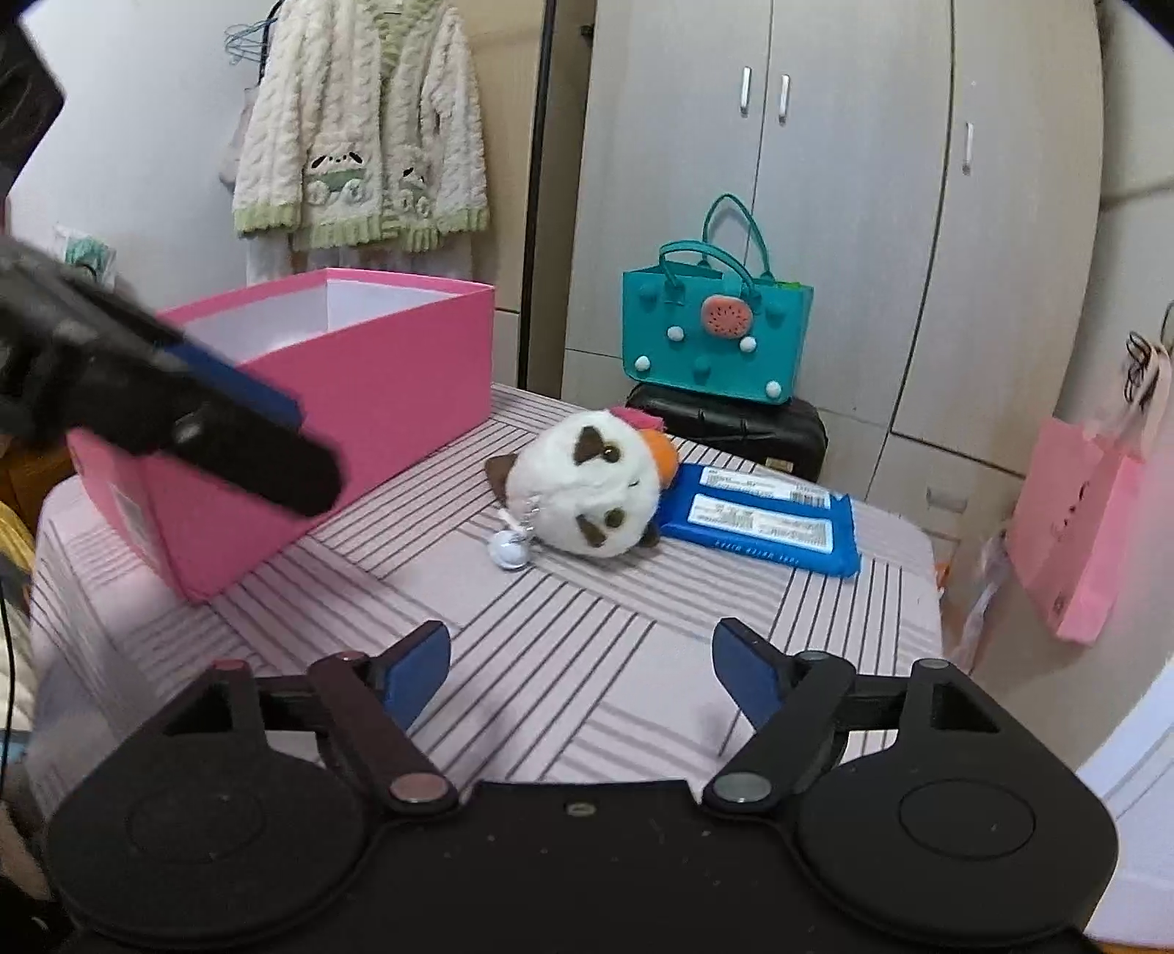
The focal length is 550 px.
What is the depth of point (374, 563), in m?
0.282
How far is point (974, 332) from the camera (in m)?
0.802
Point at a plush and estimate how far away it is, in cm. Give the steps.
Location: (580, 488)
Opposite edges: (560, 549), (594, 412)
Apparent size = sqrt((594 - 560)**2 + (549 - 412)**2) = 141 px
Real size ~ 7.3 cm
Distance from the camera = focal length * real size / apparent size = 550 * 7.3 / 141 = 28.5 cm
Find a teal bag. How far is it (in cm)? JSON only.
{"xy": [703, 329], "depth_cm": 86.5}
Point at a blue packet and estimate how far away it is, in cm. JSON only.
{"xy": [752, 514], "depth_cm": 33.5}
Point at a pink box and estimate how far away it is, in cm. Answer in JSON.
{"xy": [381, 359], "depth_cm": 30.5}
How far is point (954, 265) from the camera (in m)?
0.764
